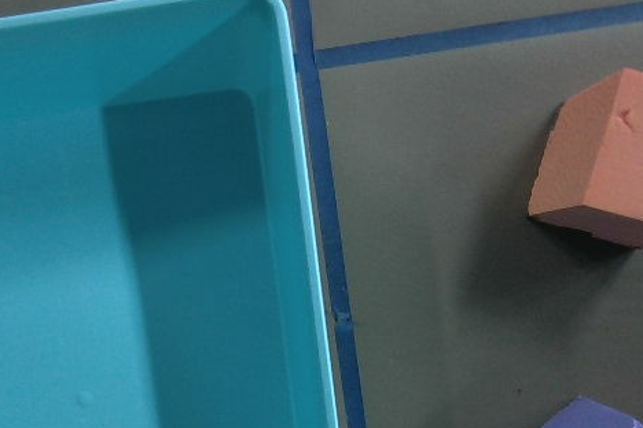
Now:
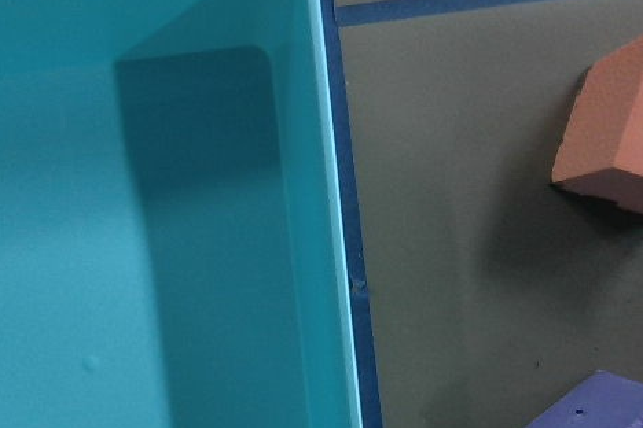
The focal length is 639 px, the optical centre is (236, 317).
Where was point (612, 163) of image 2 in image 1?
[582, 201]
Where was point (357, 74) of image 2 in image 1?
[338, 114]
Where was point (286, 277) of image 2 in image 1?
[272, 310]
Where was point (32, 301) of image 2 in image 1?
[26, 336]
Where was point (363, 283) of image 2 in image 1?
[347, 315]
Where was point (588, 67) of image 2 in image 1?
[561, 104]
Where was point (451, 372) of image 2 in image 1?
[435, 400]
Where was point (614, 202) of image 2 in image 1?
[590, 233]
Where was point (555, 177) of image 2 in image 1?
[531, 210]
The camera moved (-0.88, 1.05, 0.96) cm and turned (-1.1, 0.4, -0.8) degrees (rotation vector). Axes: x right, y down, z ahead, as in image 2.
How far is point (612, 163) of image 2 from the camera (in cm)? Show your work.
Match in image 1: (582, 201)
Lens distortion: small
Corrected for the turn = (582, 201) rotated by (1.1, -0.4, 0.8) degrees = (579, 194)
Parallax in x = 579 - 612 = -33 px
Pixels from centre = 579 - 236 = 343 px
Depth = (focal length · move right - pixels from centre · move ahead) / parallax = (639 · (-0.88) - 343 · 0.96) / (-33) = (-562.32 - 329.28) / (-33) = -891.6 / (-33) = 27.0 cm
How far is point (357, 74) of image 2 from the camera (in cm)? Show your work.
Match in image 1: (338, 114)
Lens distortion: small
Corrected for the turn = (338, 114) rotated by (1.1, -0.4, 0.8) degrees = (337, 102)
Parallax in y = 102 - 74 = 28 px
Pixels from centre = 102 - 317 = -215 px
Depth = (focal length · move down - pixels from centre · move ahead) / parallax = (639 · 1.05 - (-215) · 0.96) / 28 = (670.95 - (-206.4)) / 28 = 877.35 / 28 = 31.3 cm
